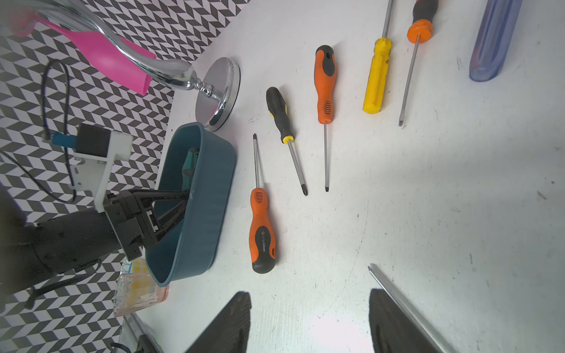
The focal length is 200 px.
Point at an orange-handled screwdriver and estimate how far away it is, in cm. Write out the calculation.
Pixel: (324, 66)
Endpoints: (325, 45), (325, 188)
Span in pixels = 188 - 45 = 143 px
Actual span ≈ 14.7 cm
Distance = focal length * actual span / span in pixels = 200 * 14.7 / 143 = 20.6 cm
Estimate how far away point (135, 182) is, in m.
0.604
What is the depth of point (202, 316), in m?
0.318
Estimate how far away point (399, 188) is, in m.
0.166
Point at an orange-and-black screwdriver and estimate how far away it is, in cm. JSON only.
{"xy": [262, 234], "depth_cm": 23.3}
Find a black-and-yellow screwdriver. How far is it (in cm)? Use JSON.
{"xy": [275, 102], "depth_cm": 26.0}
